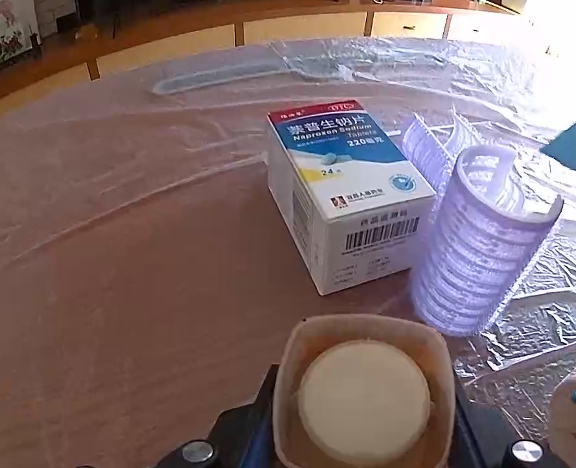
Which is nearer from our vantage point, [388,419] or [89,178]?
[388,419]

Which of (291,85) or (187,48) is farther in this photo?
(187,48)

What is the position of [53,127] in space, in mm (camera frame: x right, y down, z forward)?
(-195, -91, 280)

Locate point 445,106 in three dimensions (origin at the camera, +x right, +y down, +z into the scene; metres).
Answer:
(0.117, -0.102, 0.282)

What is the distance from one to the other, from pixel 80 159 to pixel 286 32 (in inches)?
58.54

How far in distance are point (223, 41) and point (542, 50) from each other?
2.017 meters

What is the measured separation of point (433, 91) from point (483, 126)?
0.181ft

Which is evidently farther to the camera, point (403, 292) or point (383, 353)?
point (403, 292)

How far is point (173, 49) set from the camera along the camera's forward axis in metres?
1.374

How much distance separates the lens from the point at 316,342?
0.106 meters

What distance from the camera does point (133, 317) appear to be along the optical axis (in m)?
0.160

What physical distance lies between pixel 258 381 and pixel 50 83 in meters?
1.560

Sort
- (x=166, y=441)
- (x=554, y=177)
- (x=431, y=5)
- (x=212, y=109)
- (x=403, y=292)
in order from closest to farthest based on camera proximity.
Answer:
(x=166, y=441) → (x=403, y=292) → (x=554, y=177) → (x=212, y=109) → (x=431, y=5)

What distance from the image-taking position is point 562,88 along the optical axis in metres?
0.345

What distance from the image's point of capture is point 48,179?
0.231 meters

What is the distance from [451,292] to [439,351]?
0.043m

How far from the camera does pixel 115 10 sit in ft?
4.463

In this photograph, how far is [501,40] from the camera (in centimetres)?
189.4

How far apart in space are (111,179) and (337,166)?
0.145 m

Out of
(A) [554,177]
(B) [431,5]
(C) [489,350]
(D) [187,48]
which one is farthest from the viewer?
(B) [431,5]

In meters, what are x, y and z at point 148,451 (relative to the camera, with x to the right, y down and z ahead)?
(-0.053, 0.074, 0.121)

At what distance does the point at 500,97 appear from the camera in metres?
0.305

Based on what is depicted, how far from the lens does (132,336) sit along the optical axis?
15.4 centimetres
